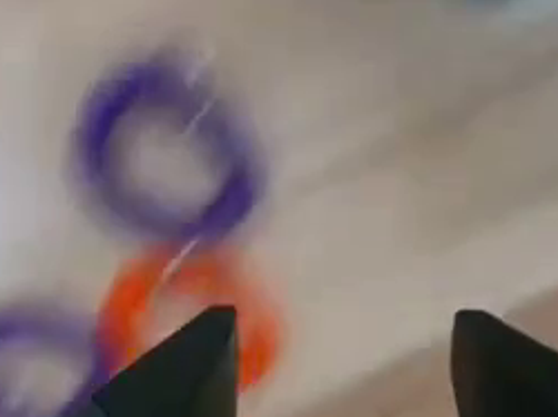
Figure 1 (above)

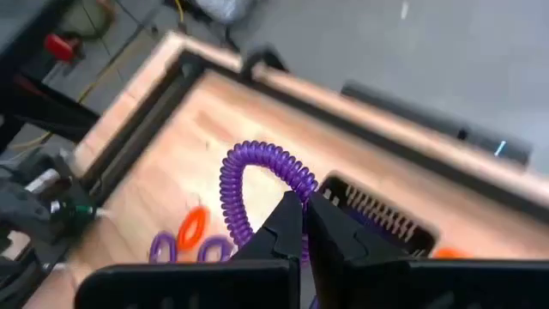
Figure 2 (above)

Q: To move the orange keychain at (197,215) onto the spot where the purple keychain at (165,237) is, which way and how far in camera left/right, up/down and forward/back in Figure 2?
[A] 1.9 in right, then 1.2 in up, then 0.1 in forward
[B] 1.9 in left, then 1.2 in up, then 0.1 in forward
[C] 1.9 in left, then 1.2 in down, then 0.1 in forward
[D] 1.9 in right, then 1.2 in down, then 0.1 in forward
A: C
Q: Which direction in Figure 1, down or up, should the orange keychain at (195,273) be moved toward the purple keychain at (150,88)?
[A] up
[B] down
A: A
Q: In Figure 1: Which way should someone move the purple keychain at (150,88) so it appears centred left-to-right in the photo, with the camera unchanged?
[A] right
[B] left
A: A
